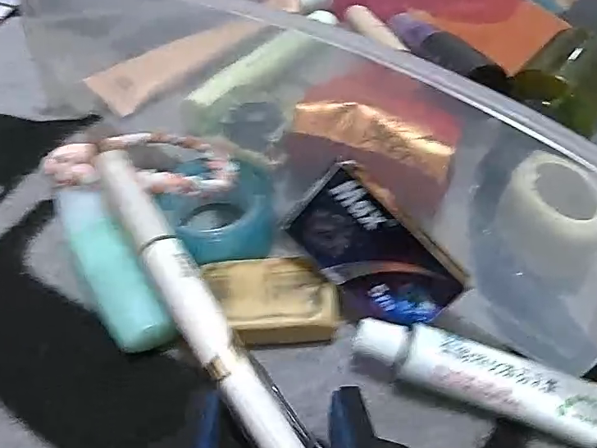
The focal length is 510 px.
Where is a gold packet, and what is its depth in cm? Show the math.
Location: (276, 293)
Opposite edges: (267, 258), (277, 346)
Span in the image = sqrt((277 - 267)^2 + (346 - 258)^2) = 89 px
Actual span: about 2.5 cm
Distance from the camera = focal length * actual span / span in the image = 510 * 2.5 / 89 = 14.3 cm
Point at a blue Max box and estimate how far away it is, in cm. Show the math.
Location: (375, 240)
Opposite edges: (308, 195), (432, 319)
Span in the image = sqrt((432 - 308)^2 + (319 - 195)^2) = 175 px
Actual span: about 4.7 cm
Distance from the camera = focal length * actual span / span in the image = 510 * 4.7 / 175 = 13.7 cm
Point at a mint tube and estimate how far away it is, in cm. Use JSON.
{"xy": [112, 276], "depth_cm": 14.0}
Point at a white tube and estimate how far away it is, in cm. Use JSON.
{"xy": [494, 383], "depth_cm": 11.9}
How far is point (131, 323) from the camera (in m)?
0.132
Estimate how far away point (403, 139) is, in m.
0.116
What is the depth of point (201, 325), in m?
0.123
